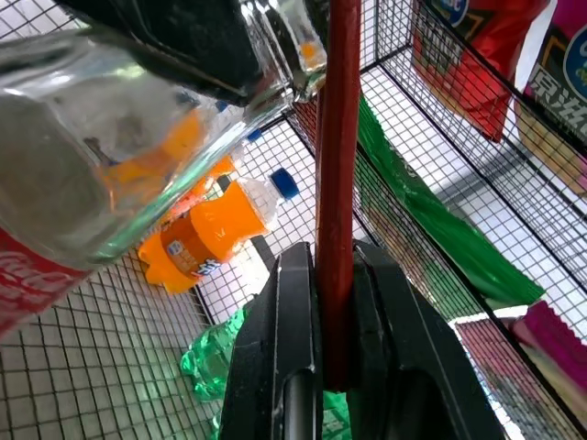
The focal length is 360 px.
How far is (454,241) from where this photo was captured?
18.9 centimetres

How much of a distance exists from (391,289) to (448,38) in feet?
1.100

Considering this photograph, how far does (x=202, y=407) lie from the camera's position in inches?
11.65

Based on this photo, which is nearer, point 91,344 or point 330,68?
point 330,68

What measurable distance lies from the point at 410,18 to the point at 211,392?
0.399 m

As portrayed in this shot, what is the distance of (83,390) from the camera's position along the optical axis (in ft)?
0.652

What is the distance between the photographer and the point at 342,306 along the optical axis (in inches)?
2.73

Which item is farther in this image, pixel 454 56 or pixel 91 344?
pixel 454 56

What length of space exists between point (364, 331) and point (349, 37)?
54 millimetres

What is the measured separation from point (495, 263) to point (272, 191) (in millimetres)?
202

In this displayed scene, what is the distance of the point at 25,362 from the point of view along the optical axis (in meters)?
0.176

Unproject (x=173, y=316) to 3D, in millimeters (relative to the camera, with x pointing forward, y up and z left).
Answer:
(339, -90, 107)

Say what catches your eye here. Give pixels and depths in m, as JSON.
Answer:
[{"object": "red handle", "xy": [338, 183], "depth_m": 0.067}]

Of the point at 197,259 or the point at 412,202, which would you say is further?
the point at 197,259

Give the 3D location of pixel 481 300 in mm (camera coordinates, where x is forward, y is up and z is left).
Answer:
(188, -42, -101)

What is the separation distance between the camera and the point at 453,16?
1.014 feet

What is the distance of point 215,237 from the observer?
326 mm

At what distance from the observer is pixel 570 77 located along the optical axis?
0.774ft
